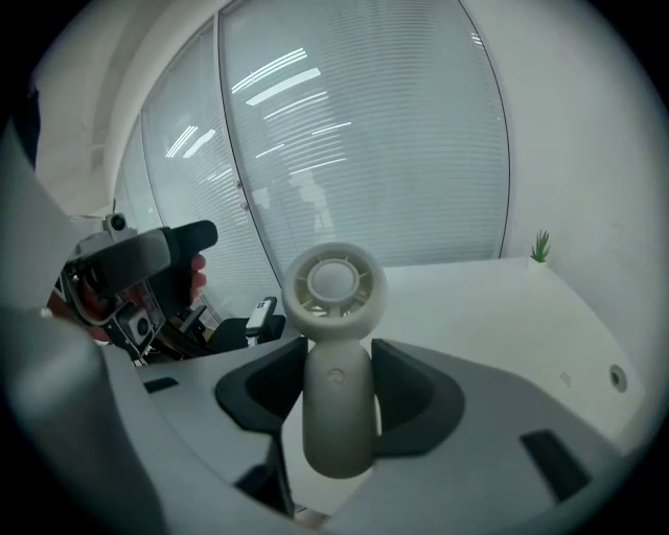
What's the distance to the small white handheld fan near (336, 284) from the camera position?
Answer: around 9.9 centimetres
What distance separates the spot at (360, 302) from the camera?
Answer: around 9.7 centimetres
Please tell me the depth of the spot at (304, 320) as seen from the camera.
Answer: around 8.7 centimetres
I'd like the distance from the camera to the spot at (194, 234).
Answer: around 11.0 centimetres
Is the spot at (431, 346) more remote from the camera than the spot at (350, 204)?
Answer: nope
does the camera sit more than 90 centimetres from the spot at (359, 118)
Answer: nope
